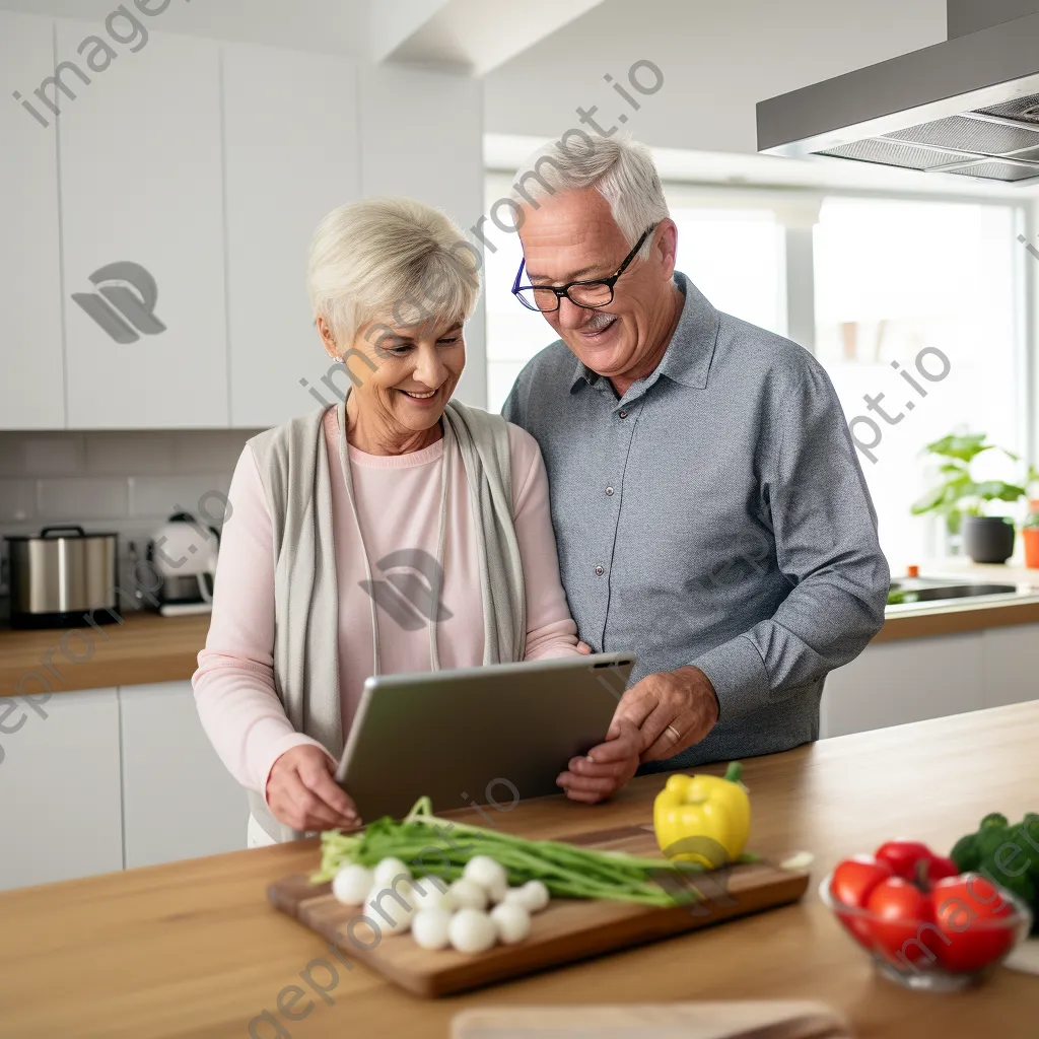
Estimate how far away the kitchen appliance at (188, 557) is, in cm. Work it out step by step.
Edges: (182, 511), (188, 614)
Physical size ~ 27.7 cm
Apparent size = sqrt((188 - 182)**2 + (614 - 511)**2) = 103 px
Focal length ~ 1190 px
Distance from the camera = focal length * physical size / apparent size = 1190 * 27.7 / 103 = 320.0 cm
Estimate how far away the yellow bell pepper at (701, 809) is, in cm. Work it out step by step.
Edges: (708, 774), (709, 868)
Physical size ~ 9.8 cm
Apparent size = sqrt((709 - 708)**2 + (868 - 774)**2) = 94 px
Distance from the camera = focal length * physical size / apparent size = 1190 * 9.8 / 94 = 124.1 cm
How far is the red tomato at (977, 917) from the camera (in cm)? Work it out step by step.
Edges: (972, 874), (972, 972)
Physical size ~ 8.0 cm
Apparent size = 972 - 874 = 98 px
Distance from the camera = focal length * physical size / apparent size = 1190 * 8.0 / 98 = 97.1 cm
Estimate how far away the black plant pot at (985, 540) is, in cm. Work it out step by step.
Edges: (963, 540), (1014, 540)
Physical size ~ 18.4 cm
Apparent size = 1014 - 963 = 51 px
Distance from the camera = focal length * physical size / apparent size = 1190 * 18.4 / 51 = 429.3 cm
